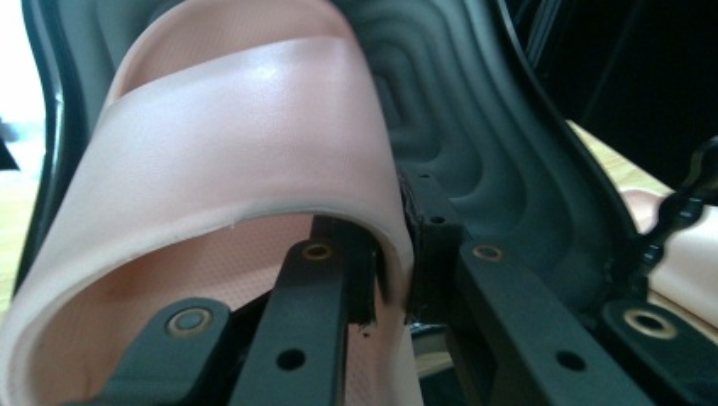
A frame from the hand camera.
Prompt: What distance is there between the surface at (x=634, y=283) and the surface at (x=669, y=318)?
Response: 14.4 centimeters

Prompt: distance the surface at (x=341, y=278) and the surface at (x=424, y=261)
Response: 2.5 centimeters

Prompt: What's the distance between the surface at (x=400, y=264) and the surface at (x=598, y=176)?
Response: 17.2 centimeters

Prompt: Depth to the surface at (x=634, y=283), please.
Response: 17.7 centimeters

